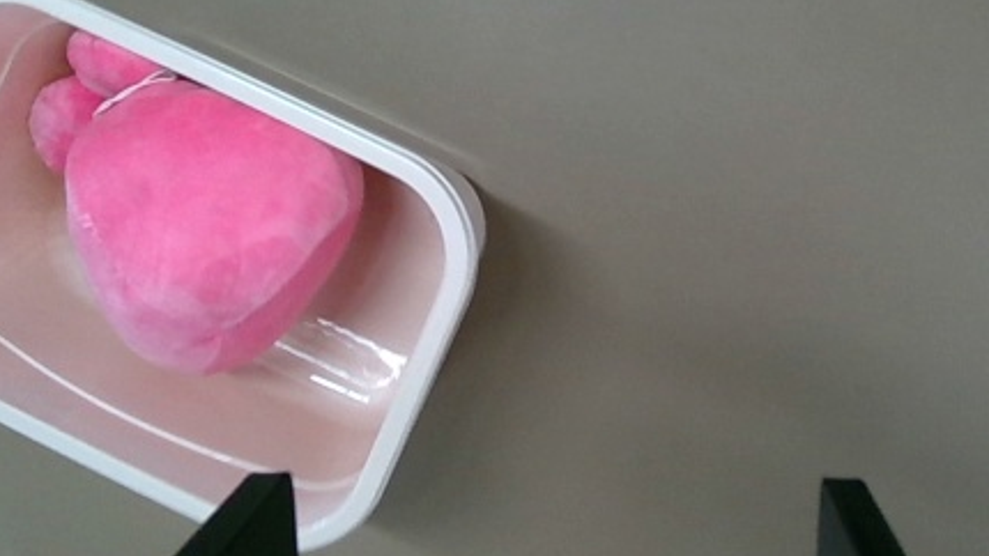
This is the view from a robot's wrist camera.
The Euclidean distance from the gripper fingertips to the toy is 41 centimeters.
